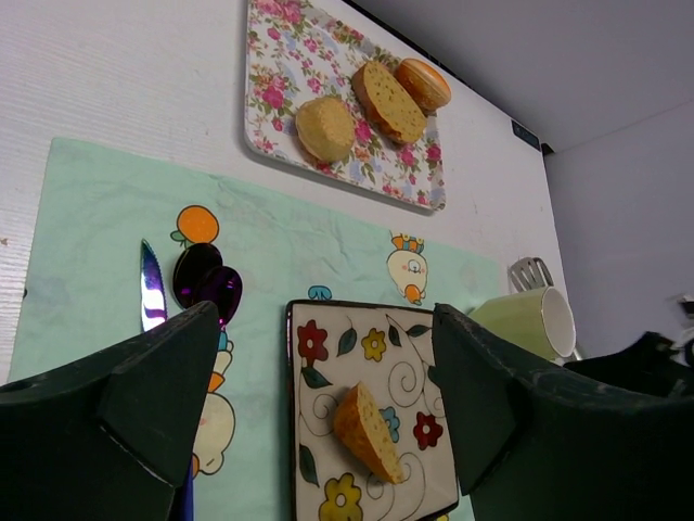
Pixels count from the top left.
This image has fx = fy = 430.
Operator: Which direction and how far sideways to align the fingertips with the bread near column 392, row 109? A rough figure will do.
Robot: It comes to 3 in right.
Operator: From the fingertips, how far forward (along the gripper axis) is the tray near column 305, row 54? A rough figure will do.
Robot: Something like 16 in.
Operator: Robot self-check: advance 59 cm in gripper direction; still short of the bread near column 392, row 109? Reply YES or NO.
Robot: NO
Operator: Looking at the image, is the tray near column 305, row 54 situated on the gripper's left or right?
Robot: From what I can see, left.
